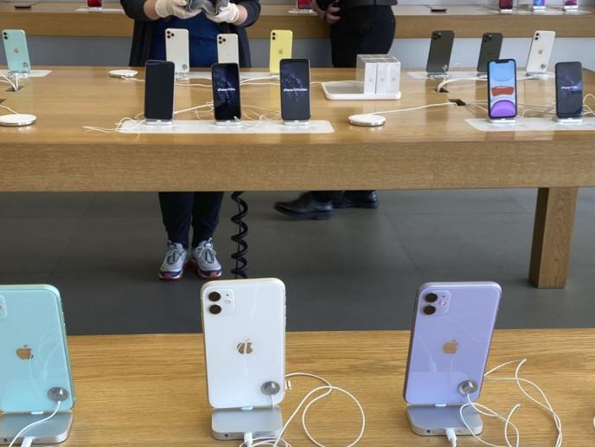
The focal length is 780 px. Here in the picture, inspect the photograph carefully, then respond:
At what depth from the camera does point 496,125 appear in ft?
6.26

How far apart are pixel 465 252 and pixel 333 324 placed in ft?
2.80

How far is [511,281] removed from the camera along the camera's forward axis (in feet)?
9.13

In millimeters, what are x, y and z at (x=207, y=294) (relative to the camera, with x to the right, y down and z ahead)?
(-99, 78, 855)

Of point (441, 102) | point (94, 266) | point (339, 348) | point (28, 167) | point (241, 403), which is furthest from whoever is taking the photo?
point (94, 266)

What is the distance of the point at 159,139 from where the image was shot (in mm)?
1728

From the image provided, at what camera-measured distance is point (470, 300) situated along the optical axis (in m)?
0.89

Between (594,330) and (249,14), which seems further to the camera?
(249,14)

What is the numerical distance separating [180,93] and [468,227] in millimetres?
1563

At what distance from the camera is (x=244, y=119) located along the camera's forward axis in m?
1.94

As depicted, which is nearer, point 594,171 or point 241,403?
point 241,403

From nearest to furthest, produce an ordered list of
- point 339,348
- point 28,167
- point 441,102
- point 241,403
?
point 241,403 < point 339,348 < point 28,167 < point 441,102

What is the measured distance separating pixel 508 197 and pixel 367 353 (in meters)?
2.86

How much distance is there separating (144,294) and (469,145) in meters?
1.28

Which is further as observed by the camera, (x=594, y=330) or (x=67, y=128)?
(x=67, y=128)

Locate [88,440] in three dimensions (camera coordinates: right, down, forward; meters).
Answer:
(-0.24, 0.25, 0.88)

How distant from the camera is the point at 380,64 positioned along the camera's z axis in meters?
2.21

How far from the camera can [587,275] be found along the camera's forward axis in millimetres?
2856

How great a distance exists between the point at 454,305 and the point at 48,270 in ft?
7.12

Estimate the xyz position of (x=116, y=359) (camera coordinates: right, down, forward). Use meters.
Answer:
(-0.25, 0.18, 1.05)

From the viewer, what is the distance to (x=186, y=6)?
2351 mm

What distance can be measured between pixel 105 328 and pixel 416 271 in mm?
1134

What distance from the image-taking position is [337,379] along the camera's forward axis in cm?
102
